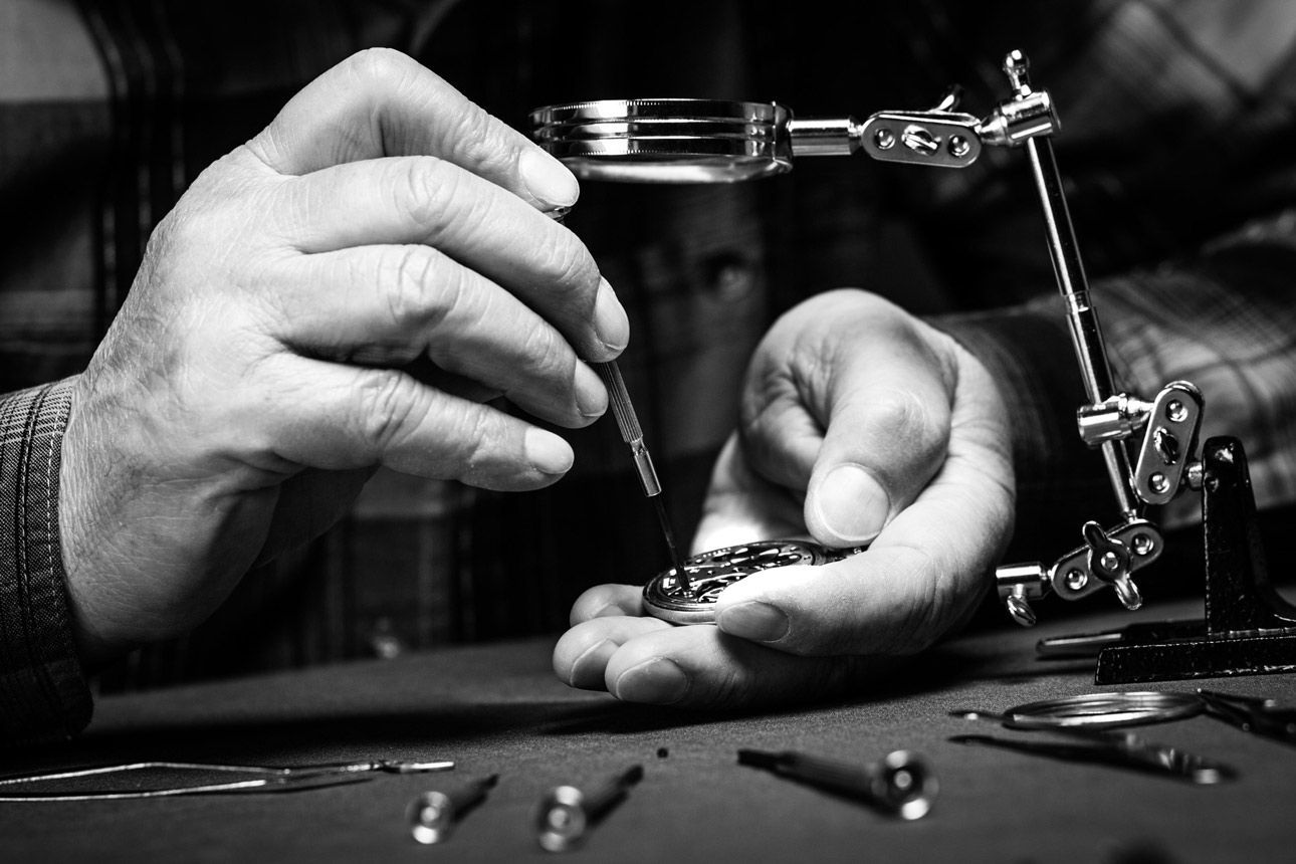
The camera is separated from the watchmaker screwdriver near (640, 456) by 53.8 centimetres.
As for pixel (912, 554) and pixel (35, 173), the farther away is pixel (35, 173).
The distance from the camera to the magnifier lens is 49.9 centimetres.
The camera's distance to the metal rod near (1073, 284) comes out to 49.9 centimetres.
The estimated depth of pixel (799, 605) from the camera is 48.1 centimetres.
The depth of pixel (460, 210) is 46.8 centimetres.
